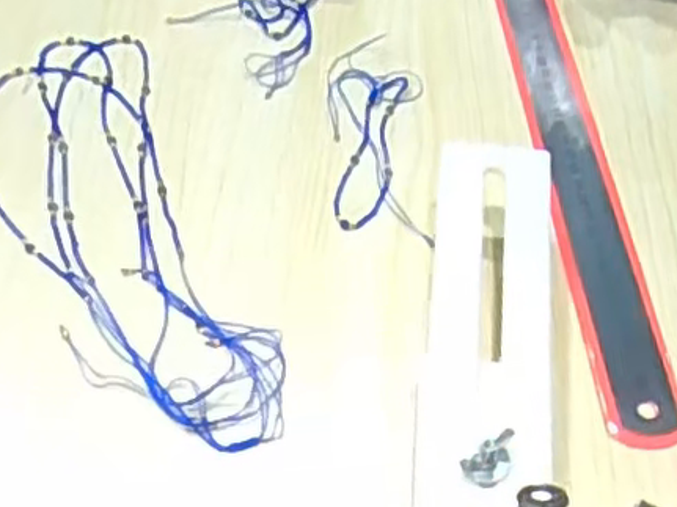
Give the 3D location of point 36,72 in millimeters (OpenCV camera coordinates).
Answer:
(-150, -90, 491)

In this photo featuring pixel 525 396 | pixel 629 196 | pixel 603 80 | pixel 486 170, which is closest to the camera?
pixel 525 396

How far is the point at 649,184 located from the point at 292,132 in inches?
6.83

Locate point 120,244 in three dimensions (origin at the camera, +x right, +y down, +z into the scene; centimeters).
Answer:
(-9.5, -0.4, 42.6)

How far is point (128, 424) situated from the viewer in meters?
0.375

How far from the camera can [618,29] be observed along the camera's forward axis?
0.540 meters

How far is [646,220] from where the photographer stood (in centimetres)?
45.1

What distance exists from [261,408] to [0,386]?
0.330ft

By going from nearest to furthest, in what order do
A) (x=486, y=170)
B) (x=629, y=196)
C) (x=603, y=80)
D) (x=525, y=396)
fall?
(x=525, y=396) → (x=486, y=170) → (x=629, y=196) → (x=603, y=80)

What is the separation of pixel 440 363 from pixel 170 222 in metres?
0.139

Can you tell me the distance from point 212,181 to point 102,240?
0.058 metres

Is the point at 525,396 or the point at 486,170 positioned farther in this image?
the point at 486,170

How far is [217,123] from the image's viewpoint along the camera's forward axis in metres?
0.477

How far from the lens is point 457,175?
0.411 meters

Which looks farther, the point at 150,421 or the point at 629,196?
the point at 629,196

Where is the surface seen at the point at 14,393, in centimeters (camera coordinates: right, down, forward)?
(-12.4, 5.4, 37.9)

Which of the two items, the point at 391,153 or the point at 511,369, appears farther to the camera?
the point at 391,153

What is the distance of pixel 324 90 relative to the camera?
1.622 ft

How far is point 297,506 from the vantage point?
1.152 feet

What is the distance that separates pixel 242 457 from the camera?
367mm

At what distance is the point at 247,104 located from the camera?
485mm

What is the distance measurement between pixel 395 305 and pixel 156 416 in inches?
4.25

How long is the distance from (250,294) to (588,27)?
0.259 meters
